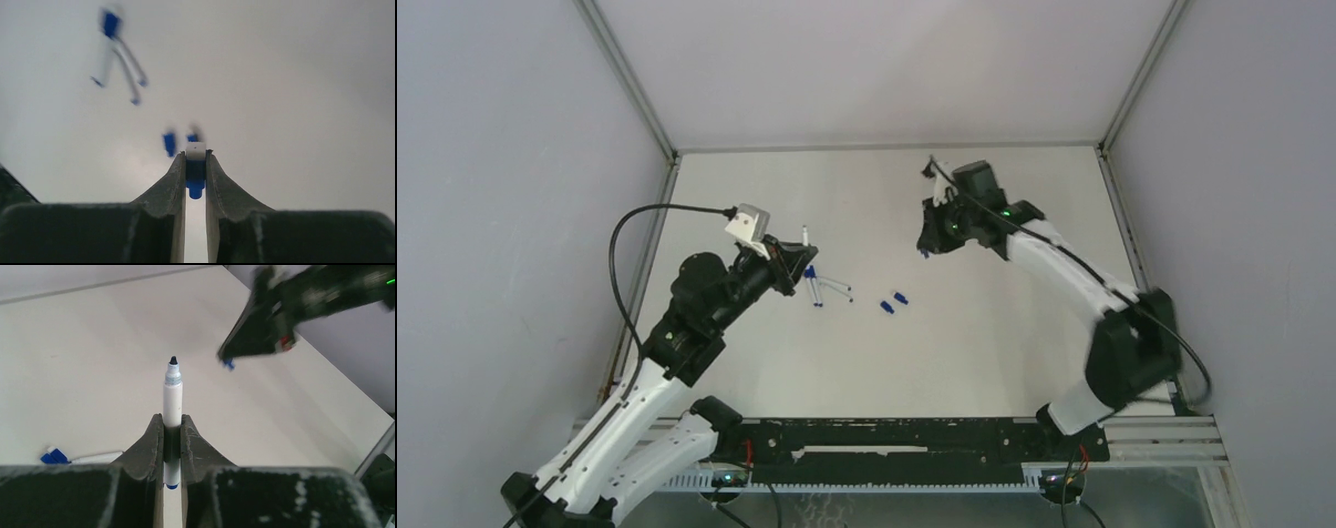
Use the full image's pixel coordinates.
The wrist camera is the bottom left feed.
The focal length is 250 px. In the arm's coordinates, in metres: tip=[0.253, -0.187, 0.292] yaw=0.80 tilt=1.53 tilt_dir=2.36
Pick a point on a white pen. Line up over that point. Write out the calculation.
White pen: at (173, 398)
Where the gripper would land: (130, 512)
Offset right in the picture ~ -0.009 m, ignoring height (the point only appears right of the landing spot because of the viewpoint)
Offset up in the picture ~ -0.008 m, ignoring height (the point only appears above the landing spot because of the viewpoint)
Picture right, in the arm's axes = (cos(yaw), sin(yaw)) = (cos(0.80), sin(0.80)) = (0.697, 0.717)
Picture up, in the arm's axes = (-sin(yaw), cos(yaw)) = (-0.717, 0.697)
Move = offset right * picture right + offset up * picture up = -0.009 * (0.697, 0.717) + (-0.008) * (-0.717, 0.697) = (-0.001, -0.012) m
New position = tip + move = (0.253, -0.187) + (-0.001, -0.012) = (0.252, -0.199) m
Distance to move = sqrt((-0.001)**2 + (-0.012)**2) = 0.012 m
Lined up before moving (within 0.02 m)? 0.012 < 0.02, so yes
